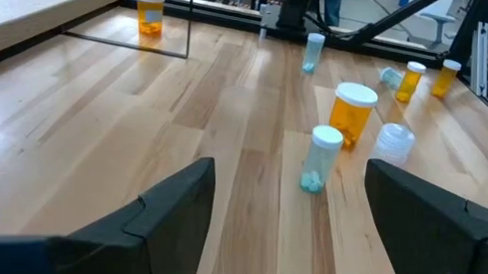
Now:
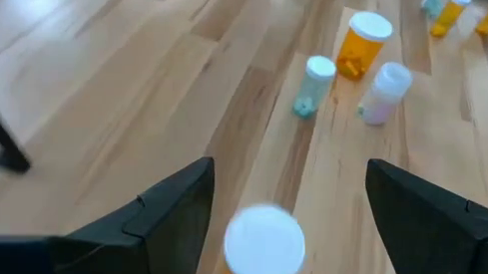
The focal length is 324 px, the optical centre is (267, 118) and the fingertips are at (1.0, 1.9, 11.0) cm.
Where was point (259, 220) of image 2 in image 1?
out of view
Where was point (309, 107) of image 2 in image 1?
[318, 181]
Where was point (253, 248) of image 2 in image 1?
out of view
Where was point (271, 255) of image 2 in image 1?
out of view
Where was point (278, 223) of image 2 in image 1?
out of view
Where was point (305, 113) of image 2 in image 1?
[315, 188]
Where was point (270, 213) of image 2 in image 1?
out of view
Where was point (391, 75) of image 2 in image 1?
[395, 134]
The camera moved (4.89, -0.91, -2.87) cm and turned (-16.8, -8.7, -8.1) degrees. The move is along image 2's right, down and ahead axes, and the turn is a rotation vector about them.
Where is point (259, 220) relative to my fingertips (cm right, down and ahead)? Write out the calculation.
Same point in image 1: out of view, so can't triangulate
Depth ≈ 18.4 cm
Right of the camera = (x - centre x) × depth / focal length = (259 - 267) × 18.4 / 324 = -0.5 cm
Down from the camera = (y - centre y) × depth / focal length = (220 - 118) × 18.4 / 324 = 5.8 cm
From the fingertips = (right, down, depth) - fingertips = (-0.5, 5.8, 18.4) - (1.0, 1.9, 11.0) = (-1.5, 3.9, 7.4) cm
Would closing now pinch that exact spot? no
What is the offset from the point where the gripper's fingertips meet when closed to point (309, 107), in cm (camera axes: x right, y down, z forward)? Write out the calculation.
Same point in image 1: (318, 181)
Lens distortion: small
Corrected for the turn = (318, 181) rotated by (16.8, 8.7, 8.1) degrees = (366, 96)
Disparity in x = 366 - 309 = 57 px
Pixels from centre = 366 - 267 = 99 px
Depth = (focal length × move right - pixels from centre × move ahead) / disparity = (324 × 4.89 - 99 × (-2.87)) / 57 = (1584.36 - (-284.13)) / 57 = 1868.49 / 57 = 32.8 cm
Right of the camera = (x - centre x) × depth / focal length = (309 - 267) × 32.8 / 324 = 4.3 cm
Down from the camera = (y - centre y) × depth / focal length = (107 - 118) × 32.8 / 324 = -1.1 cm
From the fingertips = (right, down, depth) - fingertips = (4.3, -1.1, 32.8) - (1.0, 1.9, 11.0) = (3.3, -3.0, 21.8) cm
Would closing now pinch that exact spot? no
